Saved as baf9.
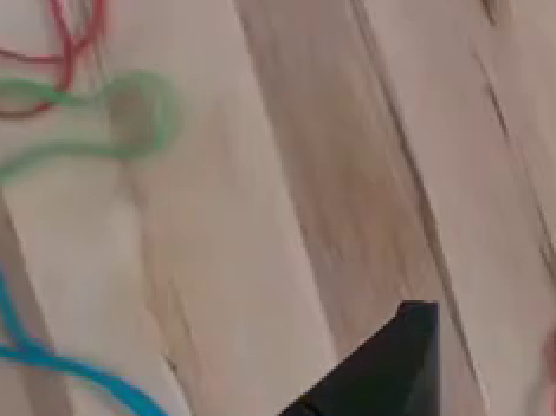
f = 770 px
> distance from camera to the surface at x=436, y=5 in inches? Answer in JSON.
{"result_in": 9.8}
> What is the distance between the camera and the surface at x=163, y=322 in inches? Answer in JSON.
{"result_in": 10.6}
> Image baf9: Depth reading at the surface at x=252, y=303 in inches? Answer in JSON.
{"result_in": 10.4}
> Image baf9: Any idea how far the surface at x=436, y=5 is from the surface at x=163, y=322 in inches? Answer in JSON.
{"result_in": 5.4}
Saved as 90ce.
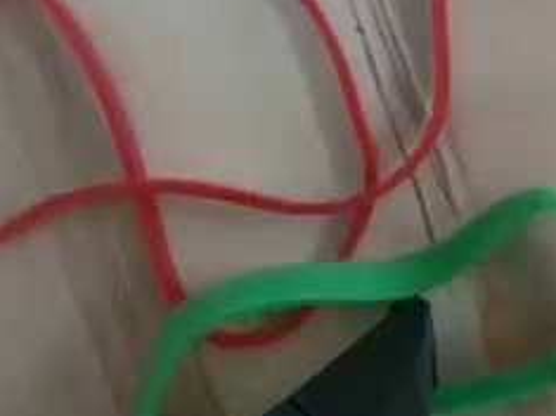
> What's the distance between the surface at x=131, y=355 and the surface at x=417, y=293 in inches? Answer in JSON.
{"result_in": 1.6}
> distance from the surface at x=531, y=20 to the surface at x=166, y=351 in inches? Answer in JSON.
{"result_in": 2.7}
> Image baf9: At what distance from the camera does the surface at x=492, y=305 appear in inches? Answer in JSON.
{"result_in": 10.0}
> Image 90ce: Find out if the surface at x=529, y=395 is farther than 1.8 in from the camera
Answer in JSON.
{"result": true}
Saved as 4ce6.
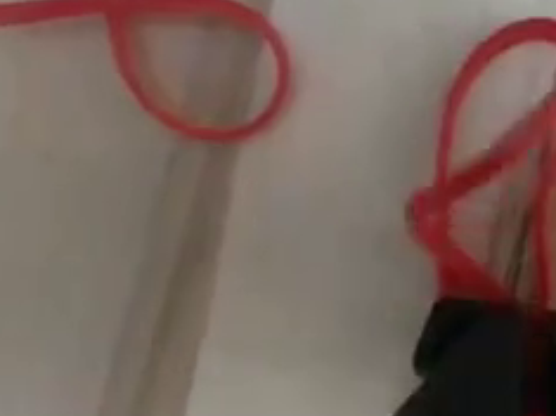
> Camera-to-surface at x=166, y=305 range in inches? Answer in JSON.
{"result_in": 3.9}
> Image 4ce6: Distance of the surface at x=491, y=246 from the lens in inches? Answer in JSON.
{"result_in": 3.4}
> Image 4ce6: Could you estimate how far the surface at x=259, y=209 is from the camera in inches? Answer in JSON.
{"result_in": 3.7}
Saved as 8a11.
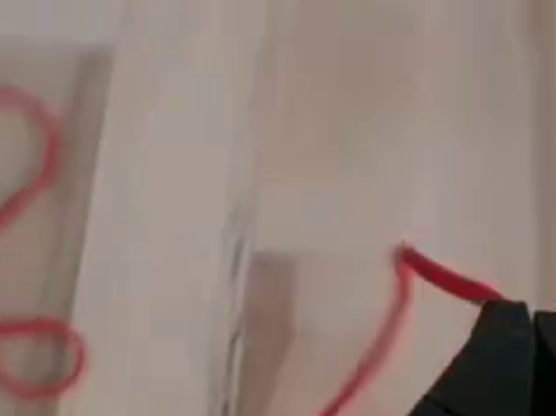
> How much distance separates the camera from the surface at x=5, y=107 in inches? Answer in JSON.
{"result_in": 9.2}
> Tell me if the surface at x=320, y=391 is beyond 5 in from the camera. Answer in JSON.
{"result": true}
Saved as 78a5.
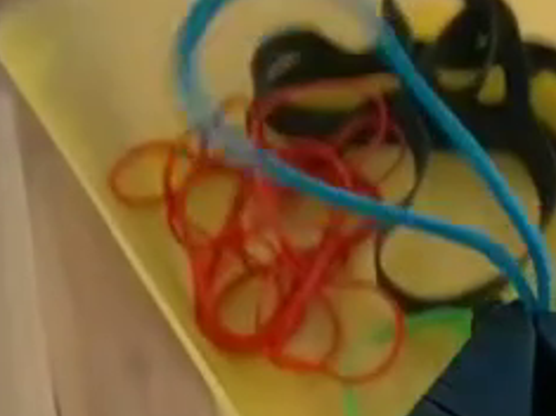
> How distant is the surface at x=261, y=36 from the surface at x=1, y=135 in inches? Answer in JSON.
{"result_in": 4.2}
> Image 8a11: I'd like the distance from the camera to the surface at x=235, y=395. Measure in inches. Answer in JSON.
{"result_in": 8.3}
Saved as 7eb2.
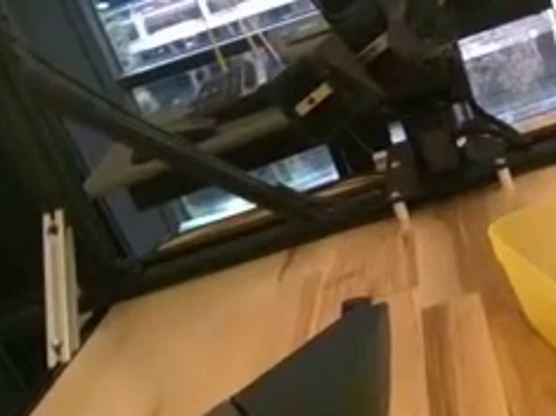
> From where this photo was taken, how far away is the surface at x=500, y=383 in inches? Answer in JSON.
{"result_in": 16.5}
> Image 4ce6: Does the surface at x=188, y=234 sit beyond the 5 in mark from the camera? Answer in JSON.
{"result": false}
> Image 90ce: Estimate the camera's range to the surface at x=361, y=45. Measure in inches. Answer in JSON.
{"result_in": 4.2}
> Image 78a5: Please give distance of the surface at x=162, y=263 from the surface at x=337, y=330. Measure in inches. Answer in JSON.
{"result_in": 2.6}
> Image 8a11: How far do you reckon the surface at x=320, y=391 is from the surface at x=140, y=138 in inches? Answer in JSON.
{"result_in": 3.4}
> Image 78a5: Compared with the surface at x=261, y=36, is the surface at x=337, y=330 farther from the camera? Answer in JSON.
{"result": false}
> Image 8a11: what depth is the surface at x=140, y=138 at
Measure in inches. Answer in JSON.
{"result_in": 9.0}
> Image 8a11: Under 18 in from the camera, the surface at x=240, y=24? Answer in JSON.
{"result": true}
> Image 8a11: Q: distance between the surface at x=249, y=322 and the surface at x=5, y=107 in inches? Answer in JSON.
{"result_in": 3.5}
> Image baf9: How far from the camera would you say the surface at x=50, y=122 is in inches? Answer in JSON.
{"result_in": 10.5}
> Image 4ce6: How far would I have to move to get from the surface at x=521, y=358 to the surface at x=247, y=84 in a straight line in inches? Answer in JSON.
{"result_in": 1.8}
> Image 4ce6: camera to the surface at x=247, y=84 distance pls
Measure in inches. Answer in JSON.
{"result_in": 3.6}
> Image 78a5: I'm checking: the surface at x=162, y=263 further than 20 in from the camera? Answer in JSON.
{"result": false}
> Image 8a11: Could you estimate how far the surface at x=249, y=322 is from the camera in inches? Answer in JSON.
{"result_in": 8.4}
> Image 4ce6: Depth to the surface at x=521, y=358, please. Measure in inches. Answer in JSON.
{"result_in": 3.3}
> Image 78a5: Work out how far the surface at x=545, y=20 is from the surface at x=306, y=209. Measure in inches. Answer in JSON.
{"result_in": 4.7}
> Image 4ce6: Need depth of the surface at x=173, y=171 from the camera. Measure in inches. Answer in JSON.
{"result_in": 3.8}
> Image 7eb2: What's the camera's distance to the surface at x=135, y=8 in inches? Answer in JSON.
{"result_in": 144.3}
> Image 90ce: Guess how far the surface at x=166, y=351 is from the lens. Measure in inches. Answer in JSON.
{"result_in": 4.4}
